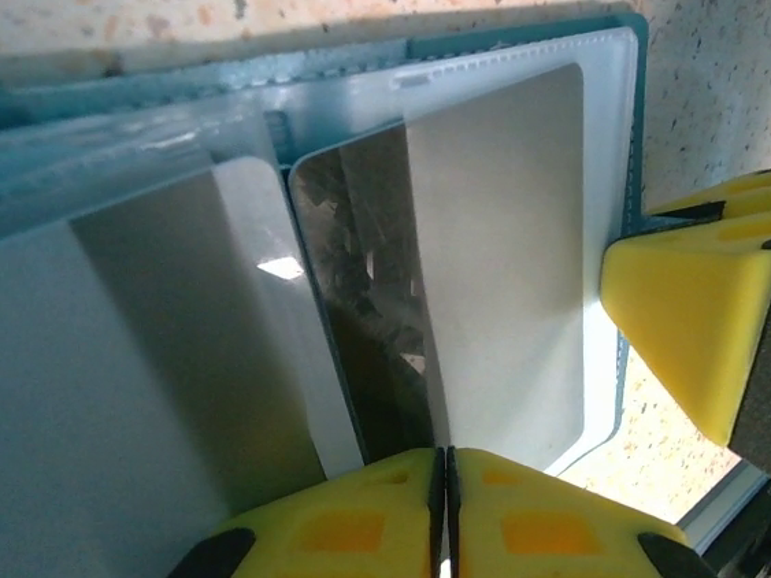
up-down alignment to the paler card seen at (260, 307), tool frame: 4.0 cm up.
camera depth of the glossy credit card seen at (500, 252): 9.2 cm.
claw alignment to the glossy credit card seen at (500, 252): 0.9 cm to the right, then 3.5 cm up.
